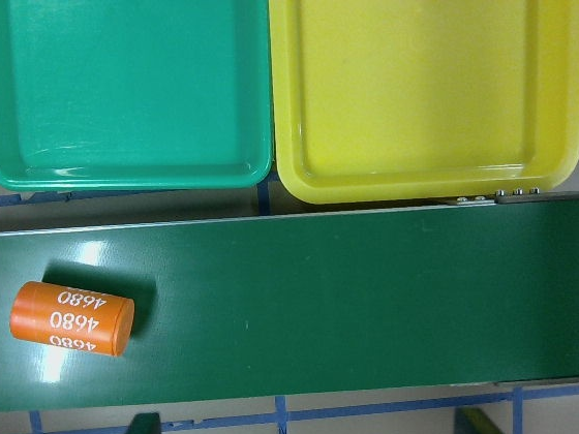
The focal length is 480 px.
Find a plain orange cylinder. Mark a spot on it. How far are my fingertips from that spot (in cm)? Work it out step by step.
Where the fingertips would meet: at (304, 421), depth ≈ 16.0 cm
Plain orange cylinder: at (52, 314), depth ≈ 37.3 cm
Forward = object depth - fingertip depth = 37.3 - 16.0 = 21.3 cm
Right of the fingertips ≈ -18.0 cm
Down from the fingertips ≈ -0.6 cm
Straight-line distance = √(forward² + right² + down²) = √(21.3² + (-18.0)² + (-0.6)²) = 27.9 cm
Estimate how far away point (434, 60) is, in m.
0.43
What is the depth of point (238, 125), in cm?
43.6
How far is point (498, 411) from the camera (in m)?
0.48
